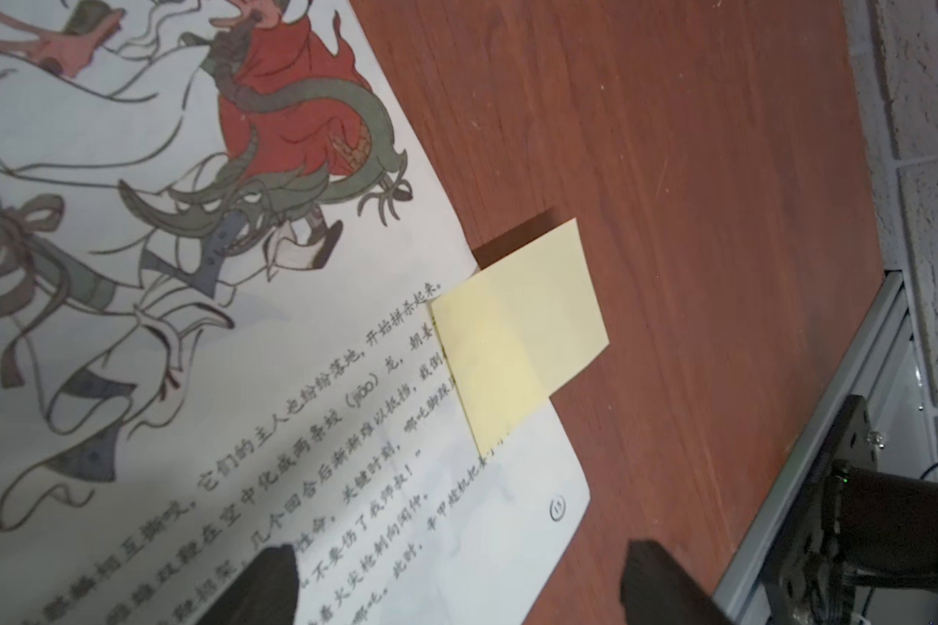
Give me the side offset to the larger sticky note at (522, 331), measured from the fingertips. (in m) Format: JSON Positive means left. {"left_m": -0.020}
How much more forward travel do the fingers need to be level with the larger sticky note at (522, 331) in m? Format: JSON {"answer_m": 0.089}
